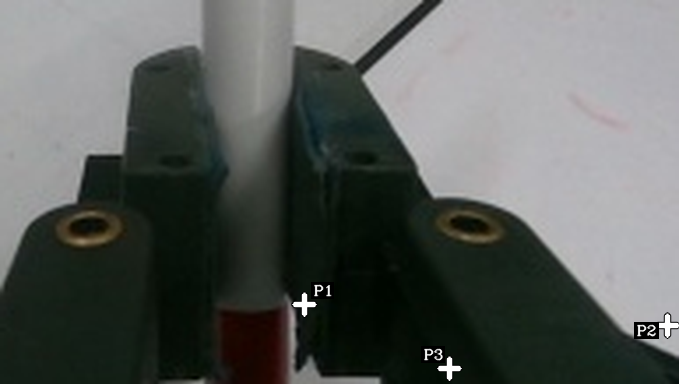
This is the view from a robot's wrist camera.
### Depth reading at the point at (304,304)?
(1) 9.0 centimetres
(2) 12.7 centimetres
(1)

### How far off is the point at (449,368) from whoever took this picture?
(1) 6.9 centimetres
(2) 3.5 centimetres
(1)

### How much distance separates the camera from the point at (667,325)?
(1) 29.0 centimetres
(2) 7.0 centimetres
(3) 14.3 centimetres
(3)

